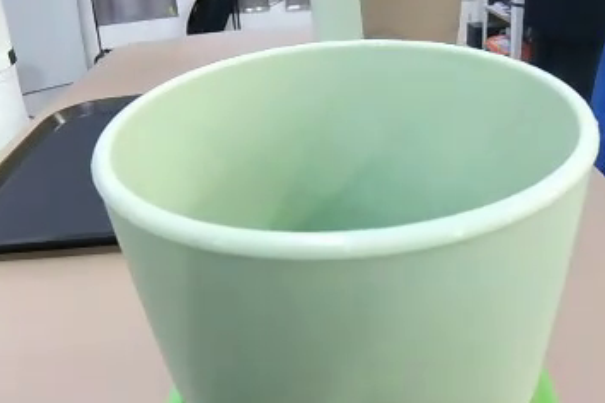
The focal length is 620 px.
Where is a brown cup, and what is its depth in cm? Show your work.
Location: (409, 0)
Edge pixels: (361, 1), (460, 5)
Span in the image = sqrt((460 - 361)^2 + (5 - 1)^2) = 99 px
Physical span ≈ 7.8 cm
Depth = focal length * physical span / span in the image = 620 * 7.8 / 99 = 48.8 cm
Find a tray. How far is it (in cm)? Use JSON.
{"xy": [36, 204], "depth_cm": 48.2}
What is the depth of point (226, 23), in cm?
398.5
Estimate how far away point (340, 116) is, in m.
0.131
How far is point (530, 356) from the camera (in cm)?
9.1
